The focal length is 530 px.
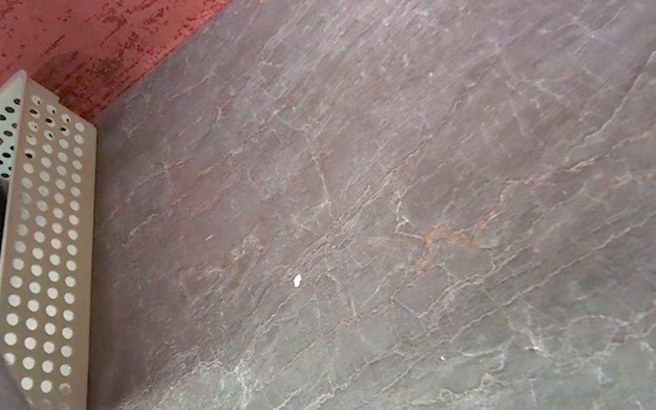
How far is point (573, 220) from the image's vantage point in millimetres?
262

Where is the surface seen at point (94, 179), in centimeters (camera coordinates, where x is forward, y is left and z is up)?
(52.7, 22.9, 2.1)

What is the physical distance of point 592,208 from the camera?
25.9 centimetres

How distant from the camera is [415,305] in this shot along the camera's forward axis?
0.959 feet

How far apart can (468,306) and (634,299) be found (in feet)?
0.252

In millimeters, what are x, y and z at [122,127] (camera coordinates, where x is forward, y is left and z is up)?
(537, 203, 69)

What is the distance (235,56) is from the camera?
0.472 metres

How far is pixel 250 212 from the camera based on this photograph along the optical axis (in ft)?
1.288

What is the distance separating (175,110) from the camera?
493 millimetres

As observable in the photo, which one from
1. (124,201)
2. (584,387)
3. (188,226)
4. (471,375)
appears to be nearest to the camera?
(584,387)

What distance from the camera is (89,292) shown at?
464mm

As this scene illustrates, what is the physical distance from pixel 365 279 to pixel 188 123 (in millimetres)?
242

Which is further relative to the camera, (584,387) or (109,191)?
(109,191)

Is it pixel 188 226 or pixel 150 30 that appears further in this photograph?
pixel 150 30

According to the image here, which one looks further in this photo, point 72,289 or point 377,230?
point 72,289

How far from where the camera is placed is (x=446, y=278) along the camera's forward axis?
11.33 inches

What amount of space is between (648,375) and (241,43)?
386 millimetres

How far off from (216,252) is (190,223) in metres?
0.044

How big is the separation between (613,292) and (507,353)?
55mm

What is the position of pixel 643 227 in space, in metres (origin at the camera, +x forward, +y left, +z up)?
(0.243, -0.146, -0.011)

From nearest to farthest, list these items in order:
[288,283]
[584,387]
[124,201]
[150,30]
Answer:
[584,387] < [288,283] < [124,201] < [150,30]

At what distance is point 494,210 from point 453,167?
0.038m

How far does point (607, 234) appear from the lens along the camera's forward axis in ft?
0.822
